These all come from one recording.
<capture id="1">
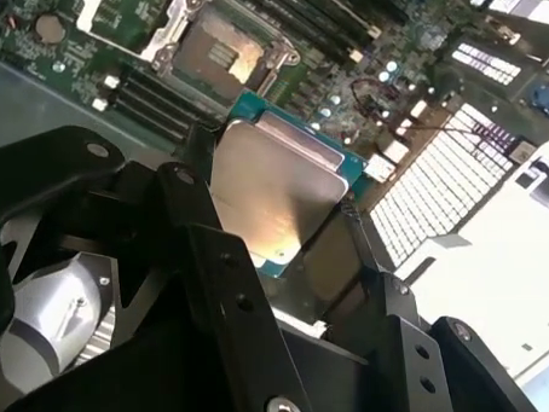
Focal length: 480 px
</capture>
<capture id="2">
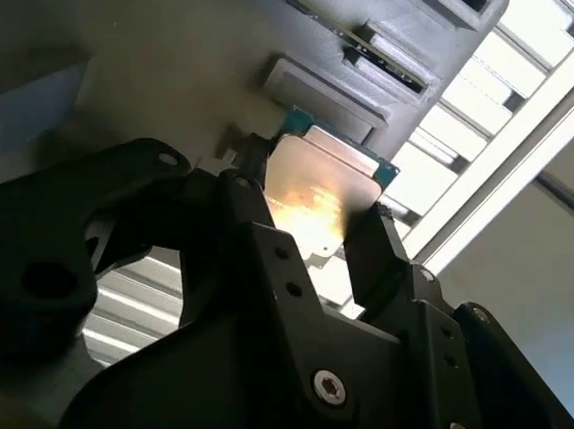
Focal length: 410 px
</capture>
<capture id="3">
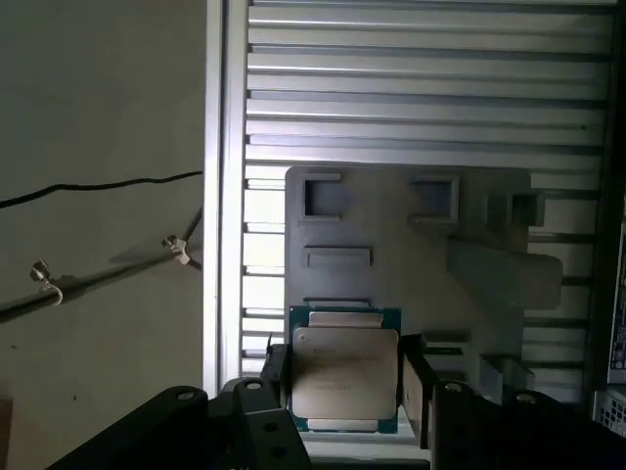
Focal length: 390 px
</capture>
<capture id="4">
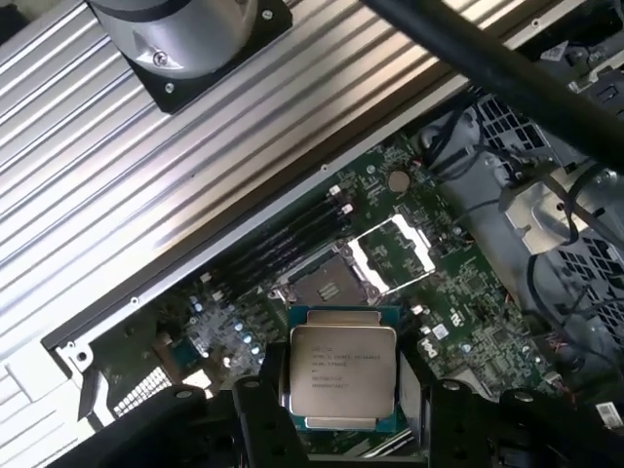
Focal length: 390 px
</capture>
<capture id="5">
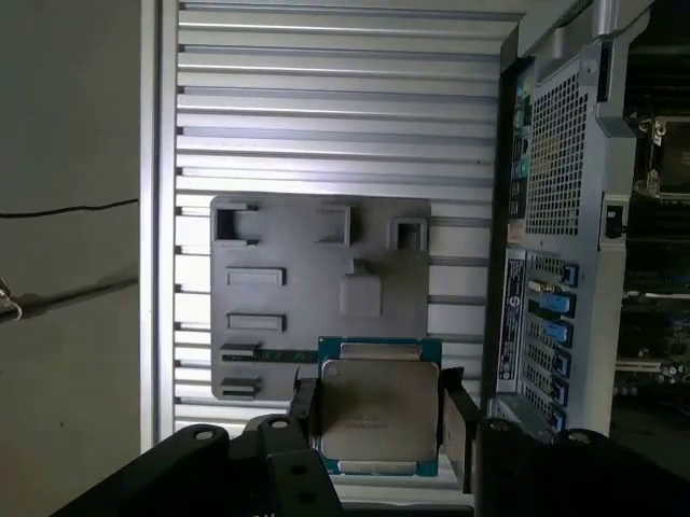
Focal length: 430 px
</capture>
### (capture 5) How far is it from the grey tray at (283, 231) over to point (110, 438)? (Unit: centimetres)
128.5

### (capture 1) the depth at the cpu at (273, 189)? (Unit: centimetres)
14.4

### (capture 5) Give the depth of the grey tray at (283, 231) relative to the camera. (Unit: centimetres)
42.2

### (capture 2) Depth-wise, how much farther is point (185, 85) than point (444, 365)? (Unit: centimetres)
10.6

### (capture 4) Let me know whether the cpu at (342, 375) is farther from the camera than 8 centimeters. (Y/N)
Y

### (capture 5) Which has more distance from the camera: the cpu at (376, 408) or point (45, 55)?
point (45, 55)

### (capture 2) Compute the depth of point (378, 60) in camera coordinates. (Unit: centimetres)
16.2

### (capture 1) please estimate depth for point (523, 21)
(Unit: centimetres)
30.8

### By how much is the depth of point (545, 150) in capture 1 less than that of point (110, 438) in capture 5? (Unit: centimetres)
108.3

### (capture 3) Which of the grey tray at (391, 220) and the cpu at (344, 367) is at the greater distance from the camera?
grey tray

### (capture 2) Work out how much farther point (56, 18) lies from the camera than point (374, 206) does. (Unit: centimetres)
2.6

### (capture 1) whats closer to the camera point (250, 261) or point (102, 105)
point (250, 261)

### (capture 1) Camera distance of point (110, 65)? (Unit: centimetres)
35.5

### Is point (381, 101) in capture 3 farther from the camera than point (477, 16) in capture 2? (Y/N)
Y

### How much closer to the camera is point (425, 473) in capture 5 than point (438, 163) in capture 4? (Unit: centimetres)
22.1

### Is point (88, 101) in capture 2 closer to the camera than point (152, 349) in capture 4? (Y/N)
Y

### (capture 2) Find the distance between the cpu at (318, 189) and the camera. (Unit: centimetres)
14.0

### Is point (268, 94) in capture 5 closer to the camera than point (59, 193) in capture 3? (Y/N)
Y

